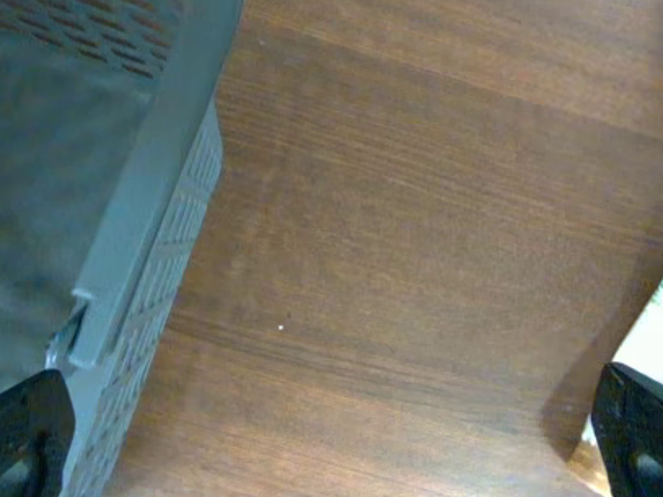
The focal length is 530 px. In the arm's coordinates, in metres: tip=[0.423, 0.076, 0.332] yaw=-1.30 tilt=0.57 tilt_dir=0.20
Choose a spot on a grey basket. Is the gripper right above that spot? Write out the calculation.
Grey basket: at (26, 31)
Going straight down, the gripper lands at: (316, 297)
Gap right in the image ≈ -0.224 m
Gap up in the image ≈ 0.201 m
Image right, in the arm's axes = (cos(yaw), sin(yaw)) = (cos(-1.30), sin(-1.30)) = (0.267, -0.964)
Image up, in the arm's axes = (-sin(yaw), cos(yaw)) = (0.964, 0.267)
Move = gap right × image right + gap up × image up = -0.224 × (0.267, -0.964) + 0.201 × (0.964, 0.267) = (0.134, 0.270) m
Goal = tip + move = (0.423, 0.076) + (0.134, 0.270) = (0.557, 0.346) m
Length of the move = √(0.134² + 0.270²) = 0.301 m
Lined up (within 0.02 m)? 0.301 ≥ 0.02, so no
